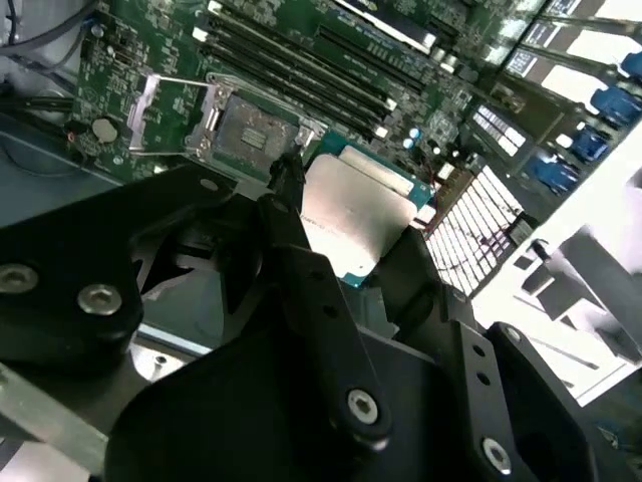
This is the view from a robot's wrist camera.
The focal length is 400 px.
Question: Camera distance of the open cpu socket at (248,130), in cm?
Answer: 32.4 centimetres

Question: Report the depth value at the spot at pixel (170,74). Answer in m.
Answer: 0.307 metres

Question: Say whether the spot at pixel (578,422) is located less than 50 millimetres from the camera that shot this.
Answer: No

